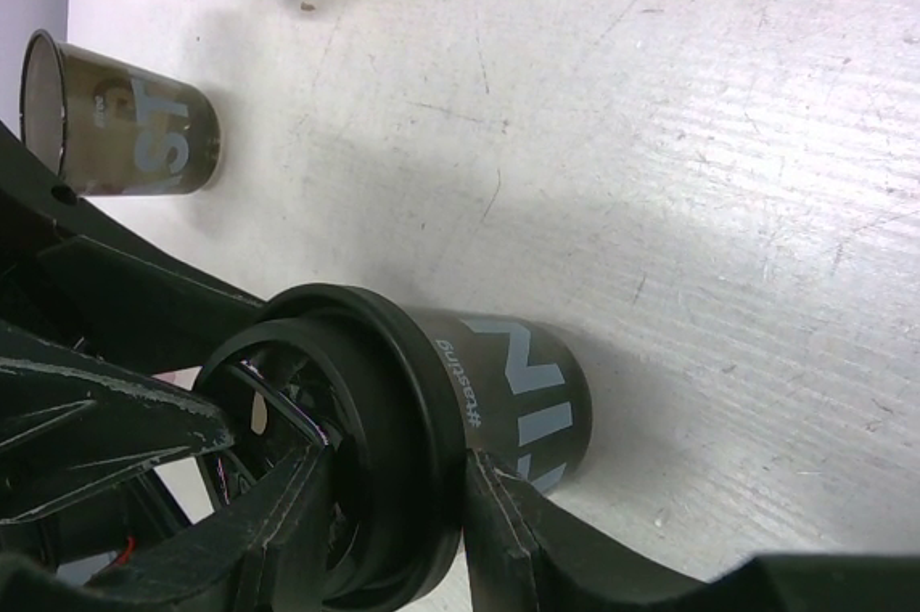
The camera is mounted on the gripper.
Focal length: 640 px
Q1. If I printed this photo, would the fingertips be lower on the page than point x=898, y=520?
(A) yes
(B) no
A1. B

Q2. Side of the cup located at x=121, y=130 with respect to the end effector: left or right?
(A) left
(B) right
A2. A

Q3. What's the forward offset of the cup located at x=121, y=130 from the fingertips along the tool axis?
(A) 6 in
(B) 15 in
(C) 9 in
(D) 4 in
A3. C

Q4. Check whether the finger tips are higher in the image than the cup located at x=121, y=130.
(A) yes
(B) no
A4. B

